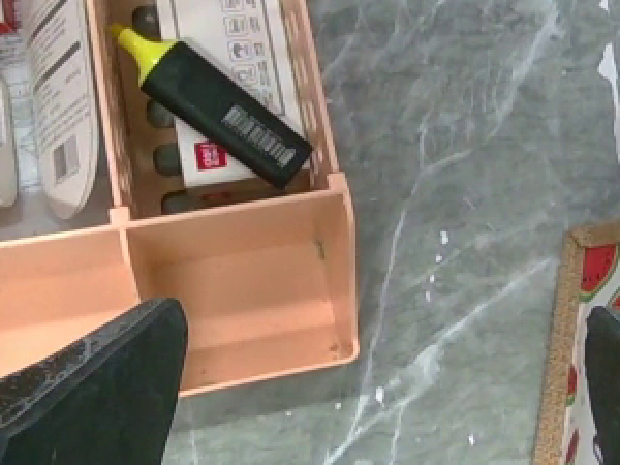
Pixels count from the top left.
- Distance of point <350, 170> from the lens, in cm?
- 40.0 centimetres
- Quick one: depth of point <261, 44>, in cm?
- 36.4 centimetres
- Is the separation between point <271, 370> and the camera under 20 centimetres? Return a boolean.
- False
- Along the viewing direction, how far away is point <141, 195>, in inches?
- 14.9 inches
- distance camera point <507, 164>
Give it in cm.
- 40.8 centimetres
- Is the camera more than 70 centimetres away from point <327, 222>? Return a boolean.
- False
